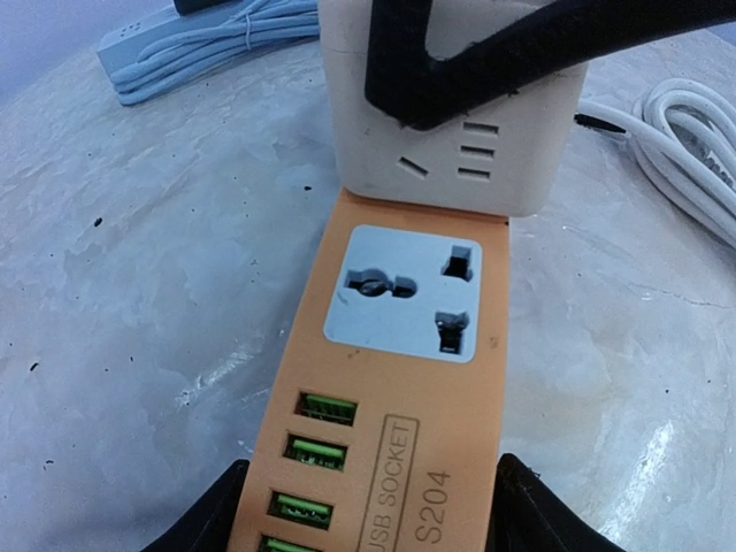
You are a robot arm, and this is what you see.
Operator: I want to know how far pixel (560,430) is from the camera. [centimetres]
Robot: Its depth is about 10.2 centimetres.
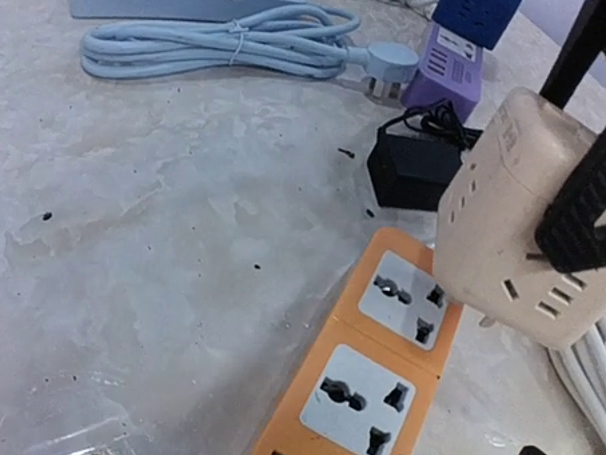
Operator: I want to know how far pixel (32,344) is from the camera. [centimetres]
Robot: Its depth is about 16.0 centimetres.
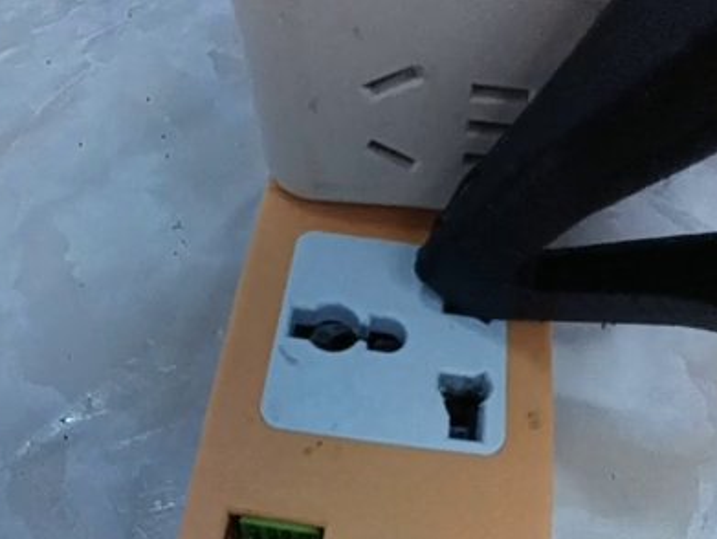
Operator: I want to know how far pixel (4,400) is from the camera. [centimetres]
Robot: Its depth is about 11.7 centimetres.
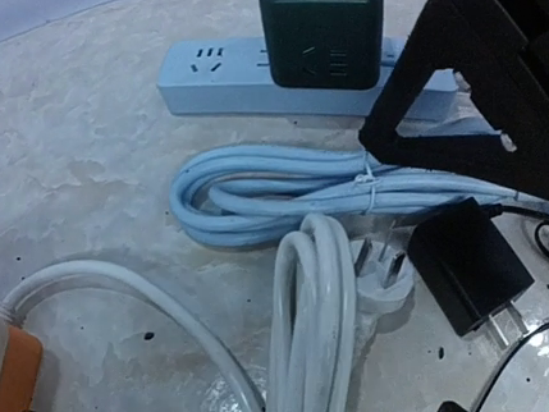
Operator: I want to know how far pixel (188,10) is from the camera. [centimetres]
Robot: Its depth is about 33.7 centimetres.
